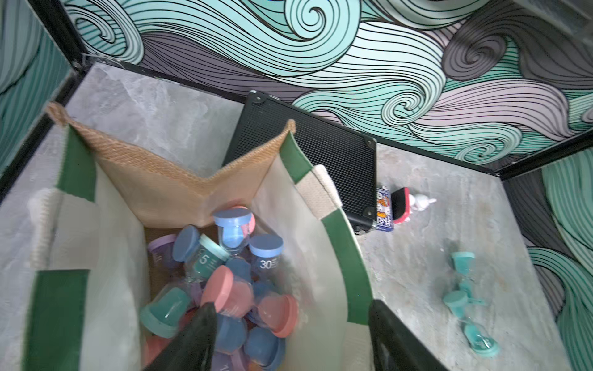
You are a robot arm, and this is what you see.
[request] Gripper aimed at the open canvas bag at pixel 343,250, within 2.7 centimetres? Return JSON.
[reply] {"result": false}
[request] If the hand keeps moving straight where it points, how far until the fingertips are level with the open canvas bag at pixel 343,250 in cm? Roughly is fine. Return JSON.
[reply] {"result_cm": 8}
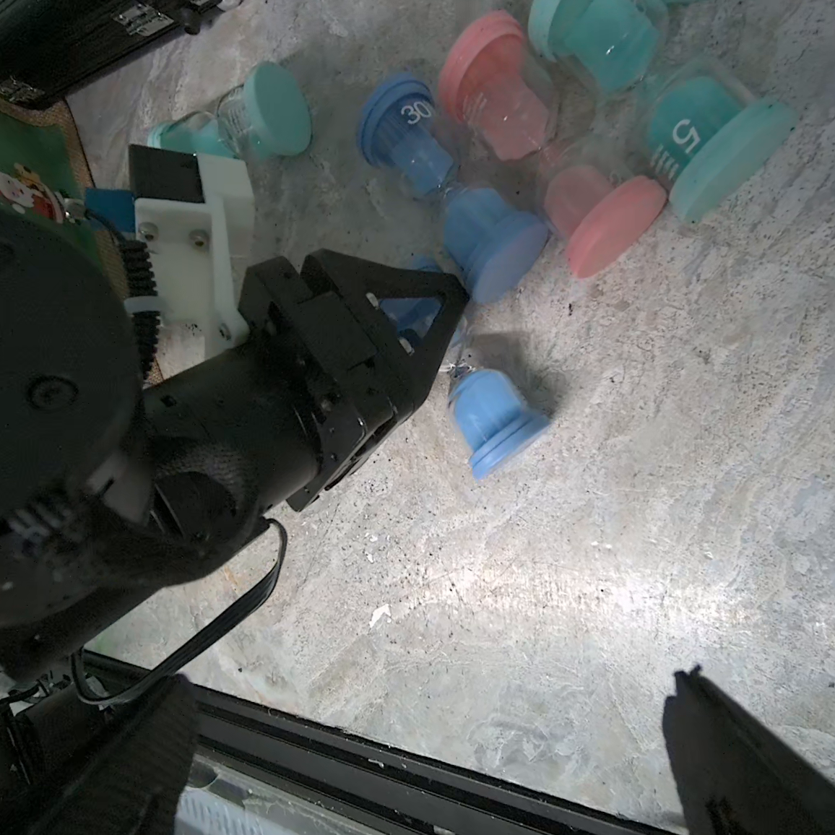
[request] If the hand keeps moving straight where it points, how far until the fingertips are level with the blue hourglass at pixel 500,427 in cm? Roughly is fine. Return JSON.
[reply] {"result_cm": 14}
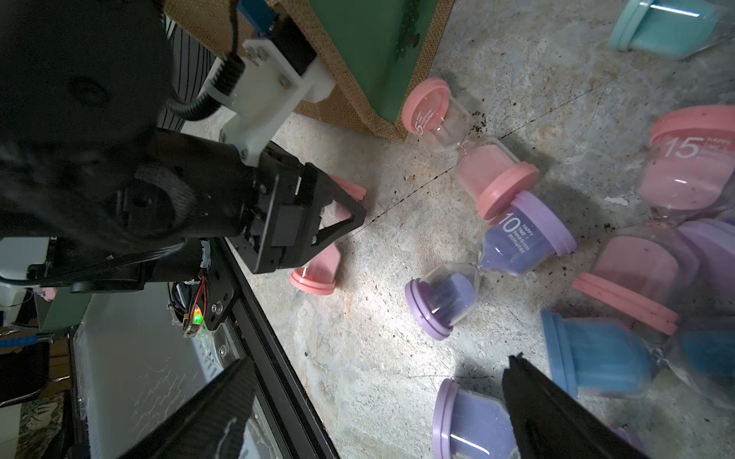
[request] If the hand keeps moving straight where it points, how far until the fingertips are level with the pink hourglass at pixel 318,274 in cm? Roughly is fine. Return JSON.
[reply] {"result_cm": 14}
